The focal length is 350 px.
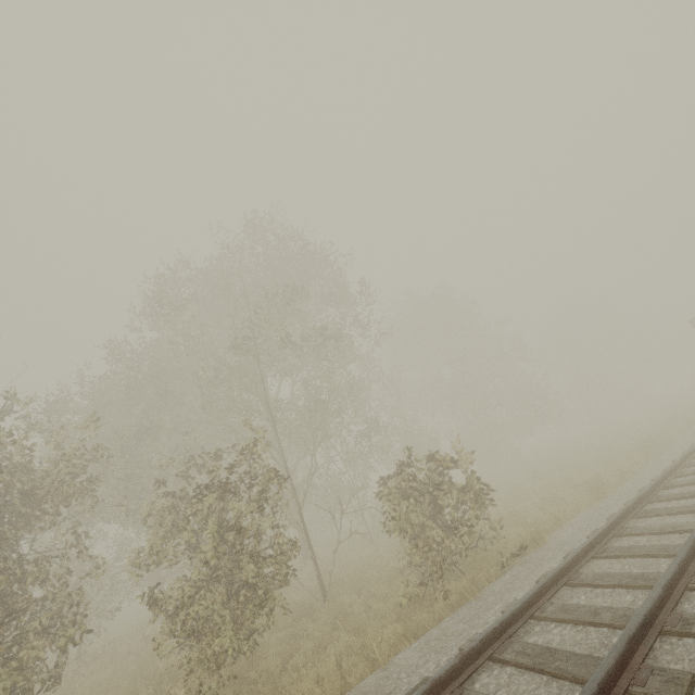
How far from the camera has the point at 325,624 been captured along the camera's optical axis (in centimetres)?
838

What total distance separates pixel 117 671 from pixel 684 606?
14.0 meters

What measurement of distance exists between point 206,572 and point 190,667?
1.46 metres

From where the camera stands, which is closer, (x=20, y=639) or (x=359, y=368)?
(x=20, y=639)

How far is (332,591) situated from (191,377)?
502 inches

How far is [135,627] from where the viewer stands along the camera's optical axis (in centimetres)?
1559

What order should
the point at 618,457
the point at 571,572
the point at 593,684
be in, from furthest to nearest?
the point at 618,457, the point at 571,572, the point at 593,684

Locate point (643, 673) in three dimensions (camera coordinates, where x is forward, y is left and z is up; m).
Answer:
(3.15, -2.68, -2.96)

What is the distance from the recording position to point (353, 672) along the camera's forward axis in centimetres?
558

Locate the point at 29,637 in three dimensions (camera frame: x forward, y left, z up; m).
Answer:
(6.13, 5.61, -5.13)

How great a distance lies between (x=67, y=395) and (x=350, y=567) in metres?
14.0

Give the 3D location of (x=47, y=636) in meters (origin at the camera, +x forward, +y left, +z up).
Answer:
(6.85, 5.92, -5.71)

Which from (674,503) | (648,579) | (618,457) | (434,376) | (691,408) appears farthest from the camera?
(434,376)

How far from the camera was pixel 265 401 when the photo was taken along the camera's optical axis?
37.5 feet

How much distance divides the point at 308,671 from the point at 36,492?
6.62 meters

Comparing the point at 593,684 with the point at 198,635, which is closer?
the point at 593,684

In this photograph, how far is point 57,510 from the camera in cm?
745

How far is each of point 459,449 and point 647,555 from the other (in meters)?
3.98

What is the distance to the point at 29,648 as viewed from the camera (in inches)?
236

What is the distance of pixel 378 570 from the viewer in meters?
11.8

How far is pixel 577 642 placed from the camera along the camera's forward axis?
399 centimetres

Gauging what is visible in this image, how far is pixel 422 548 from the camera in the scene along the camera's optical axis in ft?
24.7
